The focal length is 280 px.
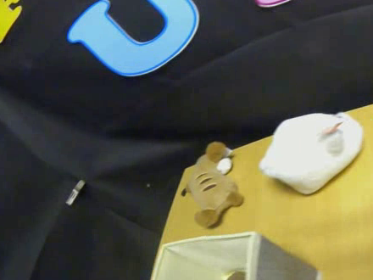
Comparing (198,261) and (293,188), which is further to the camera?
(293,188)

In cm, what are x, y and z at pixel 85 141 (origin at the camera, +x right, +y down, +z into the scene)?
(-40.6, -2.0, 105.2)

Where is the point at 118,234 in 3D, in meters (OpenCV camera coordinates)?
(-0.308, 0.406, 1.078)

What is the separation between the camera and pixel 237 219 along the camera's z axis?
0.574 metres

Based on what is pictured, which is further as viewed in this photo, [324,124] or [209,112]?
[209,112]

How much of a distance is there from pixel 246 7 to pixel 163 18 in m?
0.201

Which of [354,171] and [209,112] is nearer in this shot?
[354,171]

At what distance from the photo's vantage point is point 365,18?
18.58 inches

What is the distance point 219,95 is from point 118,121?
37.8cm

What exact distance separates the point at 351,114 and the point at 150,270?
99.5 cm

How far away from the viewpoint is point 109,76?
80.9cm

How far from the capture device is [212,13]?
0.595 metres

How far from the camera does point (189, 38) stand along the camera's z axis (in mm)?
657

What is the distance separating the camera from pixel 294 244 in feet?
1.378

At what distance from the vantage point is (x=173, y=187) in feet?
3.764

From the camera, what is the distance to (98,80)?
82.9 centimetres

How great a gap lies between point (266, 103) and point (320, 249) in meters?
0.470
